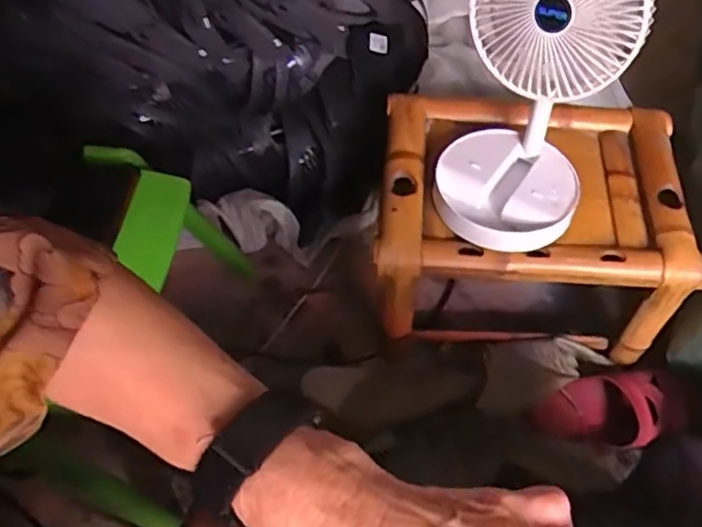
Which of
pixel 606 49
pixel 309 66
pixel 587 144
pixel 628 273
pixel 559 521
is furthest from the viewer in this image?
pixel 309 66

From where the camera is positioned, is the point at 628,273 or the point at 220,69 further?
the point at 220,69

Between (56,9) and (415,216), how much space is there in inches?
17.28

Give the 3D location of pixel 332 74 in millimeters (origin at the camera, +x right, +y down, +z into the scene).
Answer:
(-25, -278, 916)

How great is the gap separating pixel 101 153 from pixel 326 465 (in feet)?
1.830

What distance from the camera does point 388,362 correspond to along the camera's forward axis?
0.827 metres

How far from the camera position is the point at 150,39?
733 mm

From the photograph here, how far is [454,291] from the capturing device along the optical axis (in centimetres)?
94.0

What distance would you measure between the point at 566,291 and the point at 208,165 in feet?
1.851

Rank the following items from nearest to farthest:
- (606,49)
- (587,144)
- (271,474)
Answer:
(271,474), (606,49), (587,144)

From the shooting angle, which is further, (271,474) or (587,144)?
(587,144)

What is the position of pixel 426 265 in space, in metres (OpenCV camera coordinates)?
(0.084, 0.001, 0.681)

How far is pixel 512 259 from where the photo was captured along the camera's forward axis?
2.213 ft

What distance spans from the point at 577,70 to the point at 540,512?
43.2 centimetres

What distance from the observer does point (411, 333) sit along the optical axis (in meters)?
0.834

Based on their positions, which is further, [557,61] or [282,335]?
[282,335]

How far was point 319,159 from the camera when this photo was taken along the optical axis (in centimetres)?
95.2

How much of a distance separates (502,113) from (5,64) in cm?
60.7

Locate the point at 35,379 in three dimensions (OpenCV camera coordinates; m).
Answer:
(-0.134, 0.049, 0.289)

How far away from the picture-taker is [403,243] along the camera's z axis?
0.677m

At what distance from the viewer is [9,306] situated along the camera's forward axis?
28.1 cm

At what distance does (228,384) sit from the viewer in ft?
0.917

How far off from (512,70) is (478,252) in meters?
0.199
